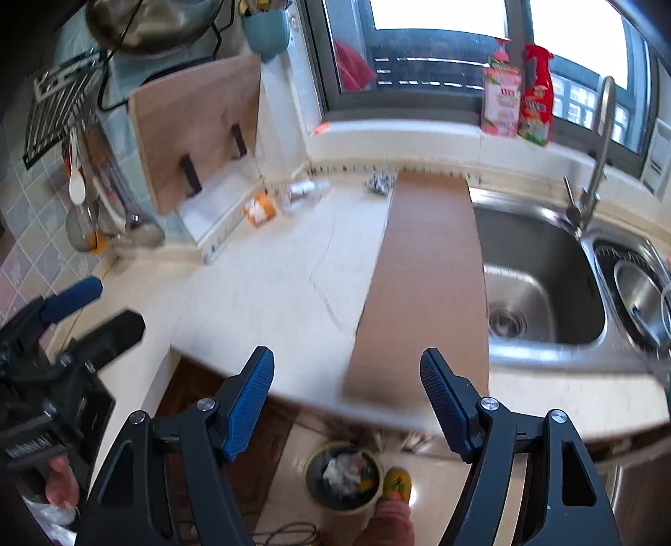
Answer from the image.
* **can see the sink:** Yes
* **line length the spot at column 191, row 108 to the spot at column 337, row 296 (centimeters):** 39.4
* **cardboard position in the image:** column 423, row 294
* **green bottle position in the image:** Green bottle not visible
